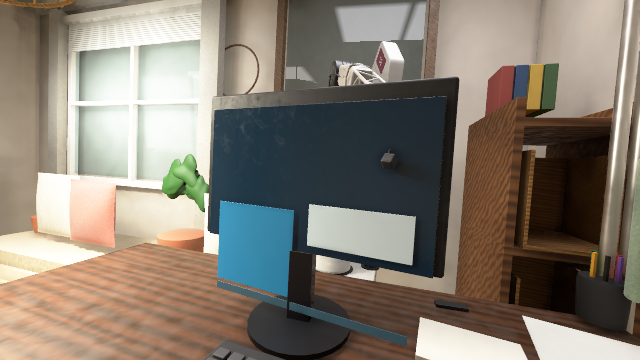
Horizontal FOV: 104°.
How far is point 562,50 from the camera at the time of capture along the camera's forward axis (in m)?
1.378

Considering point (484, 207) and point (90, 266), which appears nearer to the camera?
point (90, 266)

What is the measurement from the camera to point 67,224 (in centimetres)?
167.2

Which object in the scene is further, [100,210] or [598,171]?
[100,210]

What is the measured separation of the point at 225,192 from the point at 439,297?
74.9cm

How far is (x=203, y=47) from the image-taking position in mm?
2111

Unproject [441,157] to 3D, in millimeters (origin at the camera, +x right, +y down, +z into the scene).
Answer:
(237, -44, 496)

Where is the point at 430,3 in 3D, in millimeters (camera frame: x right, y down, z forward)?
(732, -1170, 1685)

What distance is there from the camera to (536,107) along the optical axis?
44.36 inches

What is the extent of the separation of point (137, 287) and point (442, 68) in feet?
6.778

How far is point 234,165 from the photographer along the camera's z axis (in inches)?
27.67

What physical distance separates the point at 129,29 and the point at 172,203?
168.8cm

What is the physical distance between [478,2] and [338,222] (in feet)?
6.575

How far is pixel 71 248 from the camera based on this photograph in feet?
5.590

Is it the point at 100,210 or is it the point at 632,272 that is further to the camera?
the point at 100,210

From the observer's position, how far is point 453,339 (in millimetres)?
599

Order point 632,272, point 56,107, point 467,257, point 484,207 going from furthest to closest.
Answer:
point 56,107, point 467,257, point 484,207, point 632,272

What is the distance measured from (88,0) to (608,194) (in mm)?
4080

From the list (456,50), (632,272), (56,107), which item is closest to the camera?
(632,272)

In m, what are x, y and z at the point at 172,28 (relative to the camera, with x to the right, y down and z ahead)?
(-1.312, -1.348, 2.262)

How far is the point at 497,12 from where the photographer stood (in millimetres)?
1687

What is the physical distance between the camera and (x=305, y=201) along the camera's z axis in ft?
2.023

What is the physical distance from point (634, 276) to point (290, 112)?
93.6 cm
